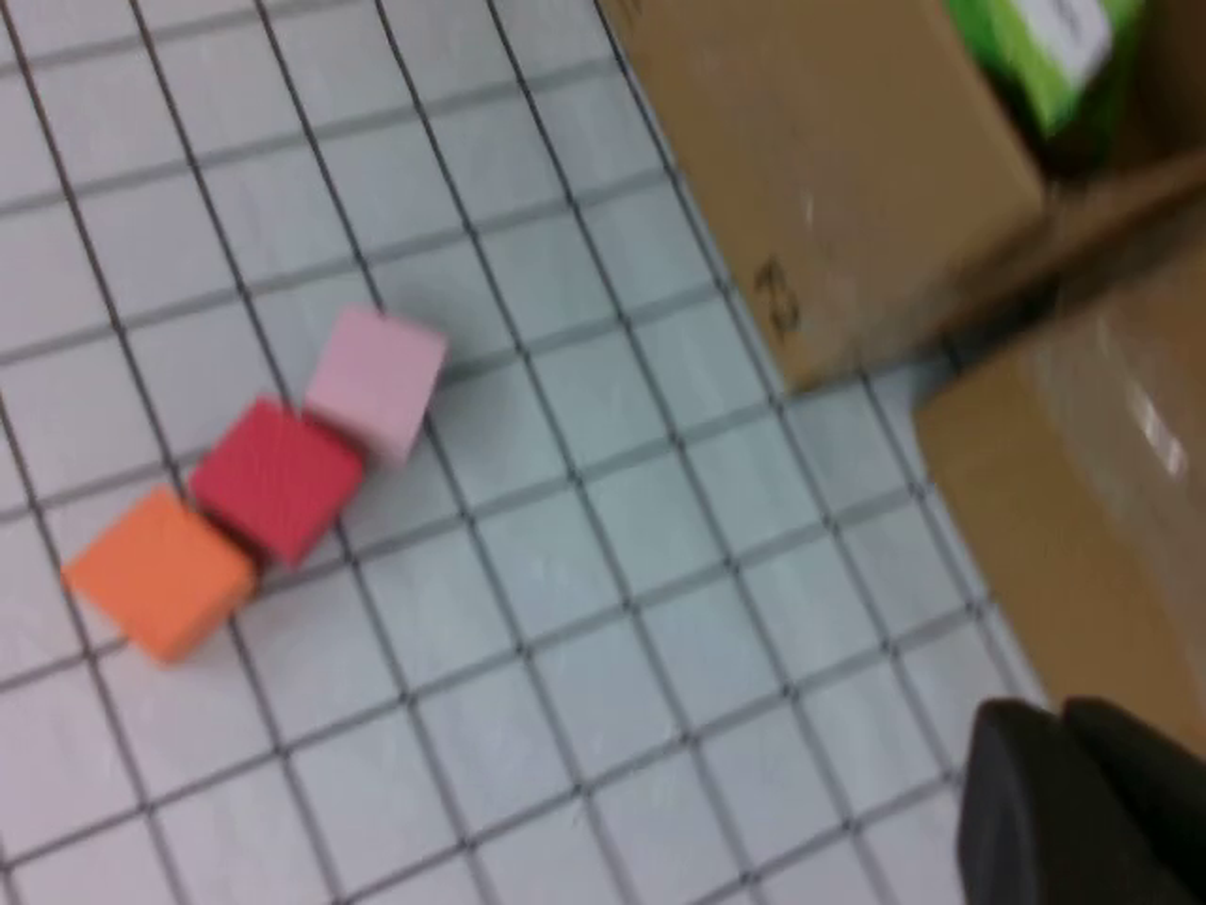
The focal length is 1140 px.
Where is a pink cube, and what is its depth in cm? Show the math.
Location: (370, 391)
Edges: (352, 437), (400, 319)
Size in the image = sqrt((400 - 352)^2 + (437 - 319)^2) = 127 px
Physical size ≈ 3.9 cm
Depth = focal length * physical size / size in the image = 1140 * 3.9 / 127 = 35.0 cm
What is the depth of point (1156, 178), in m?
0.285
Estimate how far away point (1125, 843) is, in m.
0.087
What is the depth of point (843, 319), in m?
0.370
